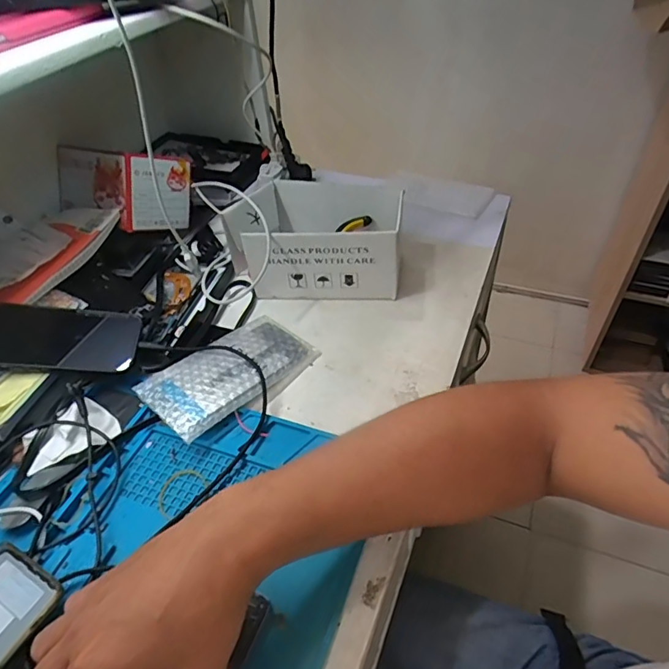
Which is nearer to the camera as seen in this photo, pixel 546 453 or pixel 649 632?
pixel 546 453

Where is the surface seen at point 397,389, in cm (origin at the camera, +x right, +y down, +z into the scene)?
(6.3, 5.5, 49.6)

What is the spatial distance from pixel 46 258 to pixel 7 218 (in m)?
0.114

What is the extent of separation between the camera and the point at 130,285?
1.963 feet

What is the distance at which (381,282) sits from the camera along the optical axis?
57.8 centimetres

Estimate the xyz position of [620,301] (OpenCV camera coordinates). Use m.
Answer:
(0.648, -0.076, 1.112)

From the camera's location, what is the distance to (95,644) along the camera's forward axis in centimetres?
26.0

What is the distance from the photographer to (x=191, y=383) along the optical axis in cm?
48.3

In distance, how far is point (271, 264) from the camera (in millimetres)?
572

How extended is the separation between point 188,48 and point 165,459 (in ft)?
2.097

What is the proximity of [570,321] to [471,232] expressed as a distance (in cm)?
99.7

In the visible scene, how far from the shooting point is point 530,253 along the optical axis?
148.8 centimetres

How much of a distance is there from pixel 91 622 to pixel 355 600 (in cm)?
17.7

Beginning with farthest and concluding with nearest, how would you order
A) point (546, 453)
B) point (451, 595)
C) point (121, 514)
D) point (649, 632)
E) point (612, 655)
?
1. point (649, 632)
2. point (451, 595)
3. point (612, 655)
4. point (121, 514)
5. point (546, 453)

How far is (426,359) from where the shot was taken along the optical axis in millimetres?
524

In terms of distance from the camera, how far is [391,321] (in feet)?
1.868

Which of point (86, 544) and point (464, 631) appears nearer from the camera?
point (86, 544)

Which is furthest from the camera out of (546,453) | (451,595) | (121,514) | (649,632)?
(649,632)

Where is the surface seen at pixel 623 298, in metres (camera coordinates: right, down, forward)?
(0.653, -0.082, 1.107)

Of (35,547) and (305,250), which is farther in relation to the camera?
(305,250)

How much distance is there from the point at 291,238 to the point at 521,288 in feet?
4.292

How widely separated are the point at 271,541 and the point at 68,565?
0.196 metres

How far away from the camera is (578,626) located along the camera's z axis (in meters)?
0.971
